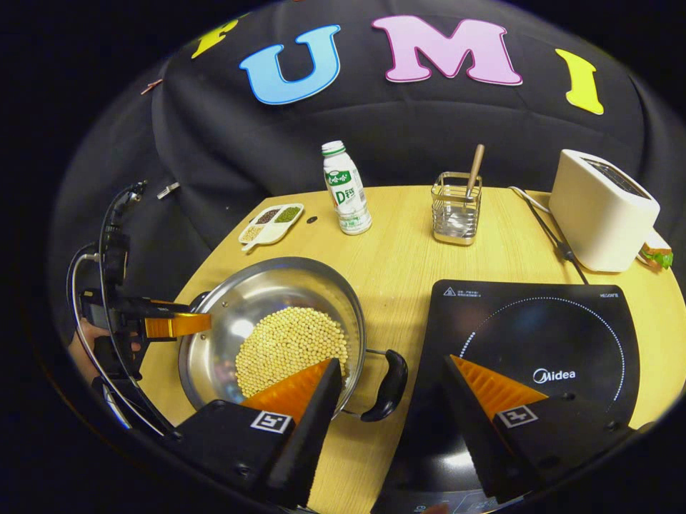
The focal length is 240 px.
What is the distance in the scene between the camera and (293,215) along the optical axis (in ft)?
1.949

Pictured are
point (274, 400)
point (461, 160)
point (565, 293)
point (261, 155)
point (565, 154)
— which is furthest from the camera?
point (261, 155)

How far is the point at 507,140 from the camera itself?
45.6cm

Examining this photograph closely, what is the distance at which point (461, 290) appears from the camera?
0.799ft

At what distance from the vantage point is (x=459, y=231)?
351mm

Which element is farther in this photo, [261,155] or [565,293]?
[261,155]

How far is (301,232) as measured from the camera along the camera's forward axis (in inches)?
21.81

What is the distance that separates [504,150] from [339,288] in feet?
2.127

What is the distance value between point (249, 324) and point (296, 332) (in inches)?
3.47

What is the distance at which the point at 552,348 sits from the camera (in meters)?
0.142

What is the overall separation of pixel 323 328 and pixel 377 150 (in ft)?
1.939

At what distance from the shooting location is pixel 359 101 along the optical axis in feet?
1.678

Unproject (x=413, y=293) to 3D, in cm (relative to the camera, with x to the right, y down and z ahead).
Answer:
(10.3, 6.2, 32.5)

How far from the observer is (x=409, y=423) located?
0.146m

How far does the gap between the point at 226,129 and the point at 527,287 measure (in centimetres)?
93.3

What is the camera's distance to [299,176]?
0.743 m

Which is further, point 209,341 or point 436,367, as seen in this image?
point 209,341

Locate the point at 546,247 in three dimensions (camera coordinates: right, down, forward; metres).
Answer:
(0.355, -0.023, 0.291)

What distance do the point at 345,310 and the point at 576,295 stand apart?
296 millimetres

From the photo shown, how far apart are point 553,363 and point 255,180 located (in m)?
0.943

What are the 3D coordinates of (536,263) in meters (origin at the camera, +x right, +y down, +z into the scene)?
(0.311, 0.009, 0.278)

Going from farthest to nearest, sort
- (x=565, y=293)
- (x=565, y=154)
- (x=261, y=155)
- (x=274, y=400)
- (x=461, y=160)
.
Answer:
(x=261, y=155)
(x=461, y=160)
(x=565, y=154)
(x=565, y=293)
(x=274, y=400)

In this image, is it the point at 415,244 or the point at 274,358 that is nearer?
the point at 274,358
